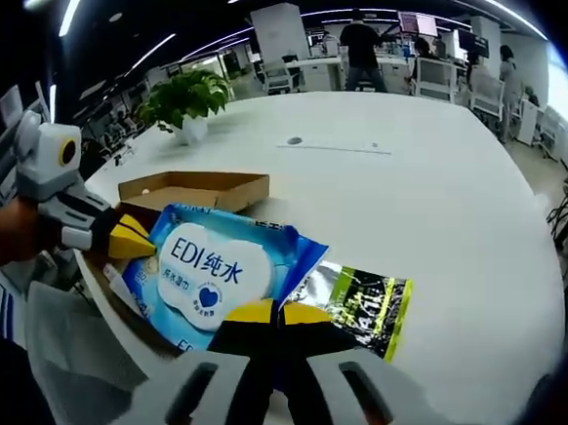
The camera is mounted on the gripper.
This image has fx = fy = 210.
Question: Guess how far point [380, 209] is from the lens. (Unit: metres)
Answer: The camera is 0.308 metres from point [380, 209].

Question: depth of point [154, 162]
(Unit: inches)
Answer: I'd say 28.2 inches.

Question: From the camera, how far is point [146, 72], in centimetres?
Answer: Depth: 416.8 centimetres.

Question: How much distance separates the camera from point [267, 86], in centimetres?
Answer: It's about 302.1 centimetres away.

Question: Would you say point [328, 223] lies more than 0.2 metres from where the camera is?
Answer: yep

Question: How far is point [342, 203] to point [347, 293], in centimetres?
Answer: Around 16.0 centimetres, point to point.

